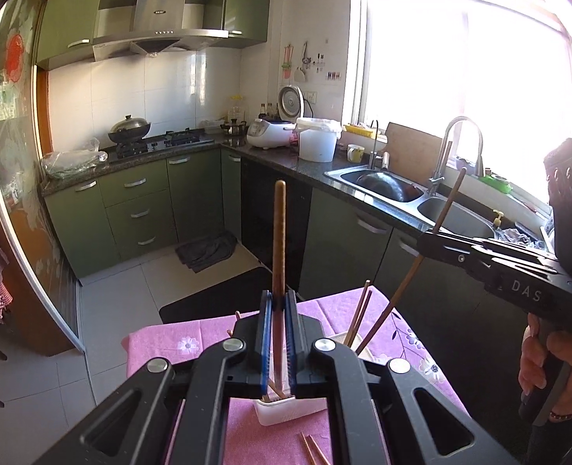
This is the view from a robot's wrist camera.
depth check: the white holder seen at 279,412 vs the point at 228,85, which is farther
The point at 228,85
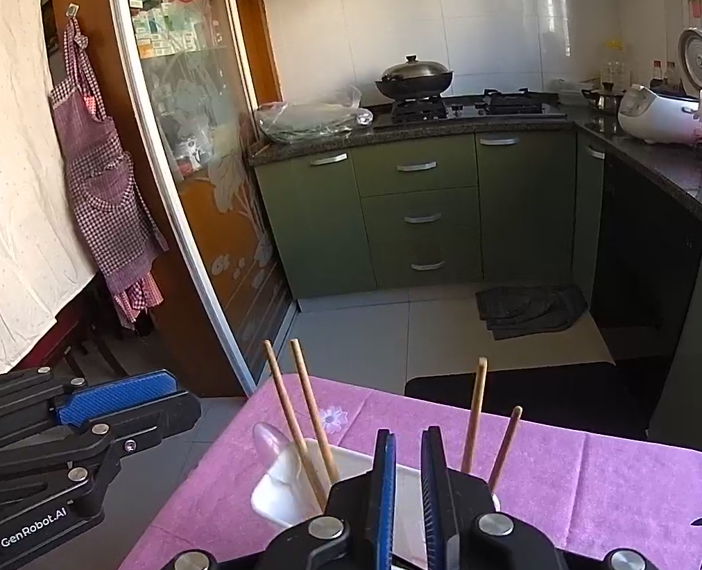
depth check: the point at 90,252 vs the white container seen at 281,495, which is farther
The point at 90,252
